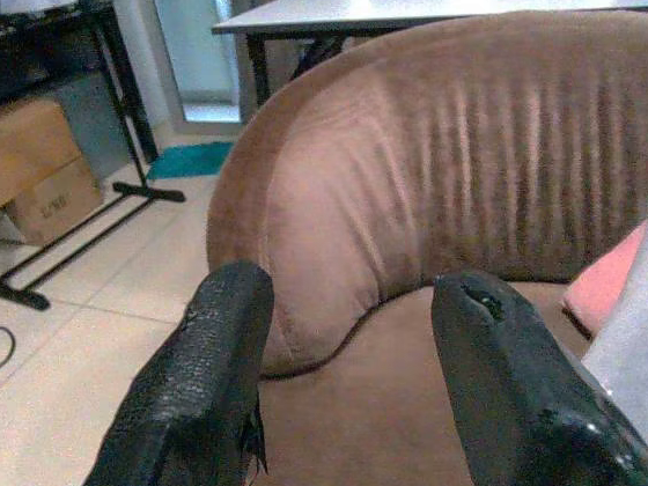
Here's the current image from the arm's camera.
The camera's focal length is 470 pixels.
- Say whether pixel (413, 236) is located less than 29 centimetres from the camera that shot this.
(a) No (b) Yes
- (a) No
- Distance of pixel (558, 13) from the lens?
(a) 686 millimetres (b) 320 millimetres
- (a) 686 millimetres
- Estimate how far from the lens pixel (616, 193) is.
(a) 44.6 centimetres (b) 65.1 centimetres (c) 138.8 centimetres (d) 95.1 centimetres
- (b) 65.1 centimetres
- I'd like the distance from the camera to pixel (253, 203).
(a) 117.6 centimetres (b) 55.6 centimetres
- (b) 55.6 centimetres
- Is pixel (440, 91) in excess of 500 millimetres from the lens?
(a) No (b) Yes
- (b) Yes
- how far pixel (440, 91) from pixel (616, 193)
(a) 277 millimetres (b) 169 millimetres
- (a) 277 millimetres
